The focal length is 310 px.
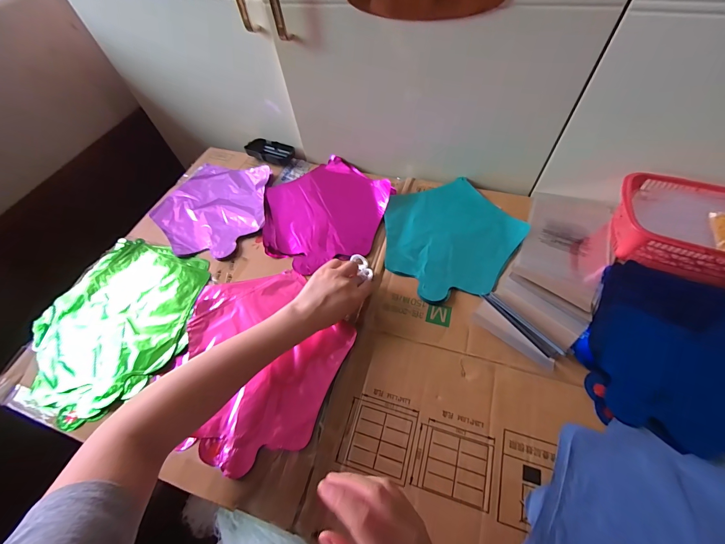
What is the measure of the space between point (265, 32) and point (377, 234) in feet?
1.222

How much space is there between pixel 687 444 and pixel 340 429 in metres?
0.393

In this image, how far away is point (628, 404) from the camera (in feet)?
1.191

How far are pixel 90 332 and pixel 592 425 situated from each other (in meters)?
0.707

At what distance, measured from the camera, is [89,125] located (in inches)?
37.77

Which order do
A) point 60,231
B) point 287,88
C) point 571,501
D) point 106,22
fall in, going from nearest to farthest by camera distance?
point 571,501, point 287,88, point 106,22, point 60,231

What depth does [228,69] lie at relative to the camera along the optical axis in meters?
0.899

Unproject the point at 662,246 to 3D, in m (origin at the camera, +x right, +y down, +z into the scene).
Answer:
(0.411, -0.035, 0.421)

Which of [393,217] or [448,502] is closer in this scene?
[448,502]

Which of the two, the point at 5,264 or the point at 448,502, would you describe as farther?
the point at 5,264

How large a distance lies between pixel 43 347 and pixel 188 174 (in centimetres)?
40.7

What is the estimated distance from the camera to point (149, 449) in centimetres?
28.2

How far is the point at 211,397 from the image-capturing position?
12.96 inches

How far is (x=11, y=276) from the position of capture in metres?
0.789

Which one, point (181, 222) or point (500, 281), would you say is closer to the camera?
point (500, 281)

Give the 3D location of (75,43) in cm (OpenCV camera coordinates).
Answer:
(-74.1, -59.0, 79.5)

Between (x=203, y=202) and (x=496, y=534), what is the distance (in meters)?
0.696

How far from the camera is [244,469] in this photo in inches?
14.19

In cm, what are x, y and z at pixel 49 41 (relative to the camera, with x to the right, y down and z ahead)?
(-76.1, -56.0, 74.8)

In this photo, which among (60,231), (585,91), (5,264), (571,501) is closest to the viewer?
(571,501)

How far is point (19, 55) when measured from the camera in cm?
73.0

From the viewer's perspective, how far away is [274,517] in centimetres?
34.3

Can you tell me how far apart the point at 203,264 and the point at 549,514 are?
580mm
